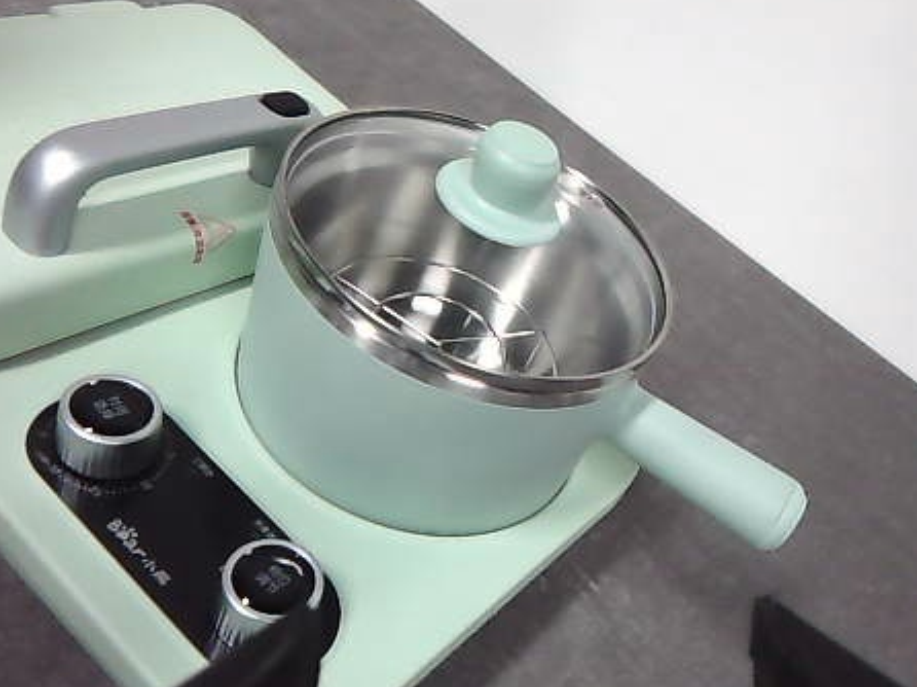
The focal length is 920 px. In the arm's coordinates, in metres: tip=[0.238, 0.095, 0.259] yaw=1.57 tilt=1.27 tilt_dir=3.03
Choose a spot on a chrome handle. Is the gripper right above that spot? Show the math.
Chrome handle: at (128, 159)
Spot straight below the gripper: below the image
Gap right in the image: about -0.124 m
Gap up in the image: about 0.240 m
Image right, in the arm's axes = (cos(yaw), sin(yaw)) = (cos(1.57), sin(1.57)) = (0.001, 1.000)
Image up, in the arm's axes = (-sin(yaw), cos(yaw)) = (-1.000, 0.001)
Move = gap right * image right + gap up * image up = -0.124 * (0.001, 1.000) + 0.240 * (-1.000, 0.001) = (-0.240, -0.124) m
New position = tip + move = (0.238, 0.095) + (-0.240, -0.124) = (-0.002, -0.029) m
Length of the move = sqrt((-0.240)^2 + (-0.124)^2) = 0.270 m
Lined up (within 0.02 m)? 0.270 >= 0.02, so no
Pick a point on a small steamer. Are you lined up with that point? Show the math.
Small steamer: at (404, 404)
Spot straight below the gripper: below the image
Gap right in the image: about -0.009 m
Gap up in the image: about 0.166 m
Image right, in the arm's axes = (cos(yaw), sin(yaw)) = (cos(1.57), sin(1.57)) = (0.001, 1.000)
Image up, in the arm's axes = (-sin(yaw), cos(yaw)) = (-1.000, 0.001)
Move = gap right * image right + gap up * image up = -0.009 * (0.001, 1.000) + 0.166 * (-1.000, 0.001) = (-0.166, -0.009) m
New position = tip + move = (0.238, 0.095) + (-0.166, -0.009) = (0.072, 0.086) m
Length of the move = sqrt((-0.166)^2 + (-0.009)^2) = 0.166 m
Lined up (within 0.02 m)? 0.166 >= 0.02, so no
